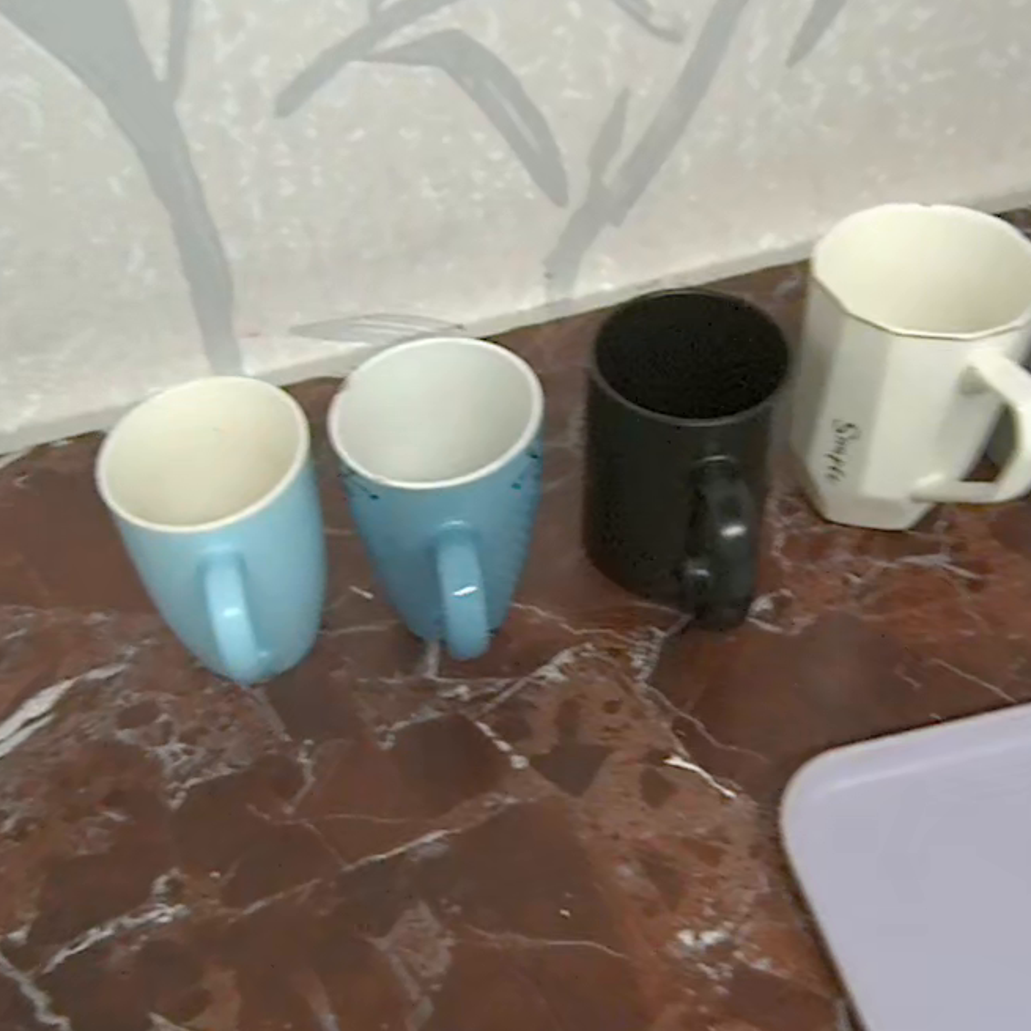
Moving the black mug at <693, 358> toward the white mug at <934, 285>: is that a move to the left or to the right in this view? right
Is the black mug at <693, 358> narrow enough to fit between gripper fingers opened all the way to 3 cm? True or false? false
